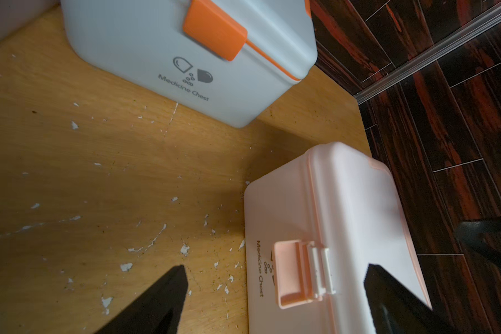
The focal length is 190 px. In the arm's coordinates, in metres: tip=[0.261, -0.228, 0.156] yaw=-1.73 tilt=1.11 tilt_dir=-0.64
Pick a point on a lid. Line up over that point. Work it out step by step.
Lid: pixel (272, 26)
Going straight down, the gripper lands at: (175, 271)
Gap right in the image ≈ -0.008 m, after correcting for the viewing angle (in raw pixels, the point is right of the landing spot)
Gap up in the image ≈ 0.179 m
Image right, in the arm's axes = (cos(yaw), sin(yaw)) = (cos(-1.73), sin(-1.73)) = (-0.159, -0.987)
Image up, in the arm's axes = (-sin(yaw), cos(yaw)) = (0.987, -0.159)
Move = gap right × image right + gap up × image up = -0.008 × (-0.159, -0.987) + 0.179 × (0.987, -0.159) = (0.178, -0.021) m
Target = tip + move = (0.261, -0.228) + (0.178, -0.021) = (0.439, -0.249) m
Length of the move = √(0.178² + (-0.021)²) = 0.179 m
Lined up already (within 0.02 m)? 0.179 ≥ 0.02, so no
